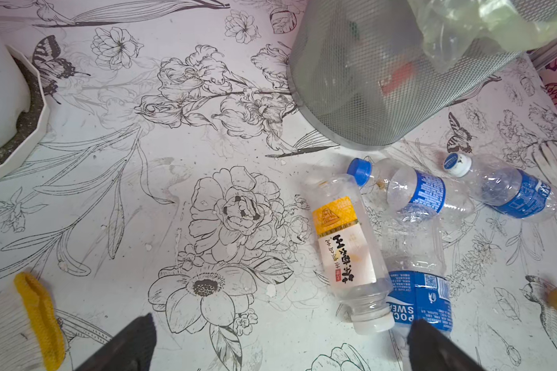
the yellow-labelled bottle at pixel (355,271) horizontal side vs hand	Right.
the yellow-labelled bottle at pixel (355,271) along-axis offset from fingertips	5.4in.
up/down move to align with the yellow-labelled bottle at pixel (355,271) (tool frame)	Down 4.1in.
